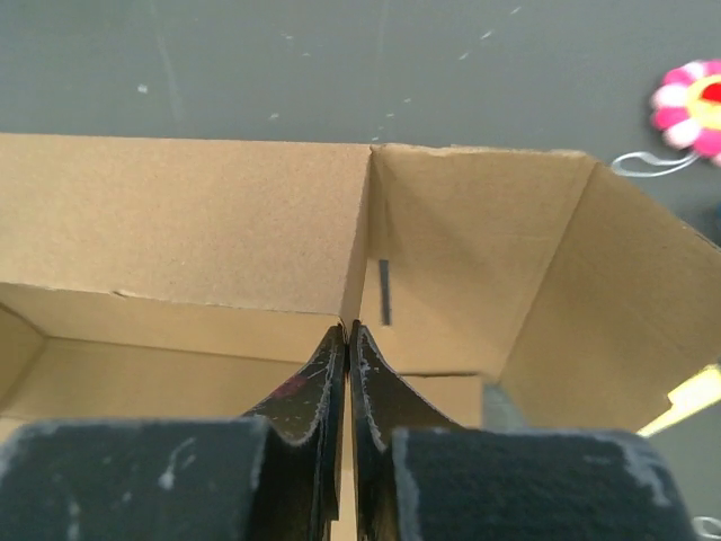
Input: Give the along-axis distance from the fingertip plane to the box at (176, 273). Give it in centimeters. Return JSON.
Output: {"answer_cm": 1.0}
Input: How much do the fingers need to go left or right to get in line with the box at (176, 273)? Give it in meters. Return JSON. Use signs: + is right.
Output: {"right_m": -0.055}
